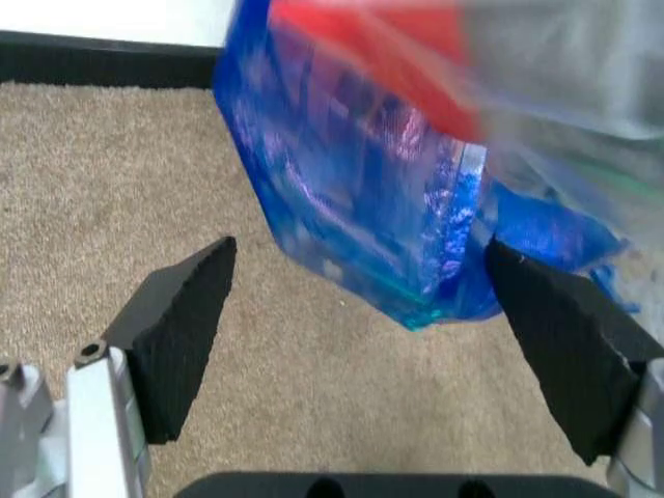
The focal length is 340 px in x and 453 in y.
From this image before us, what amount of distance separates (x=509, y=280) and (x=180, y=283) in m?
0.10

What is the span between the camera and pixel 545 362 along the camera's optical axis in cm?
9.6

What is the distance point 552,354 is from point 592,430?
0.66 inches

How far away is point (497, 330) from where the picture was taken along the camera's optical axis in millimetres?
532

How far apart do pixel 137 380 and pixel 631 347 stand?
112 mm

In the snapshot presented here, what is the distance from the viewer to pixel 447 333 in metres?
0.49

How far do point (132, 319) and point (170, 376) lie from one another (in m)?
0.01

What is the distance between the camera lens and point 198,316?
0.10m

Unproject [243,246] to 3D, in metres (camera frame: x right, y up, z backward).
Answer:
(-0.108, 0.004, -0.415)

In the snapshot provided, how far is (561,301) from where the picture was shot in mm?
90

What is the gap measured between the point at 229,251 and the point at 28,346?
308mm

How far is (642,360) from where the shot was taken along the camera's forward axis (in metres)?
0.07

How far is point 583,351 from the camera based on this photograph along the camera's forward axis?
83mm

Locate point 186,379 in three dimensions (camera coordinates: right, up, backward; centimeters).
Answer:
(-4.1, -2.7, -9.5)

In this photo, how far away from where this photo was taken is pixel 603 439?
0.256 feet

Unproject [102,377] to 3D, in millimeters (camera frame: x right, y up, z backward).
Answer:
(-47, -20, -69)

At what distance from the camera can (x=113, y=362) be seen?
0.07 m
